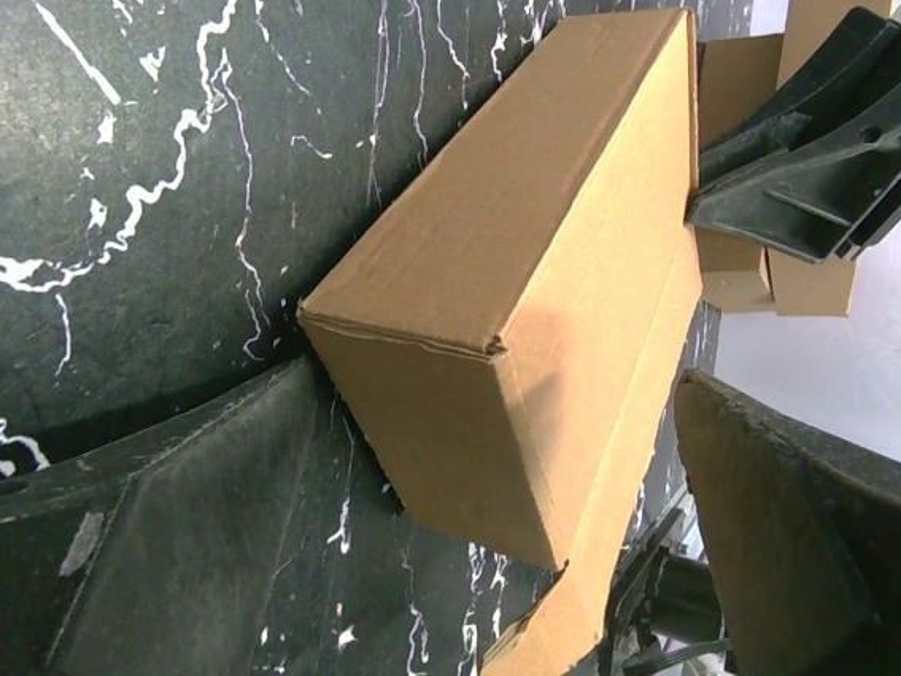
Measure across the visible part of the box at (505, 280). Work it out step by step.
True size ≈ 19.0 cm
Endpoints: (433, 528), (582, 18)
Apparent size = √((582 - 433)² + (528 - 18)²) = 531 px
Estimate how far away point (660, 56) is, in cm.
20.4
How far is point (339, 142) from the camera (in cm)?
15.4
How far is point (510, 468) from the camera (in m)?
0.147
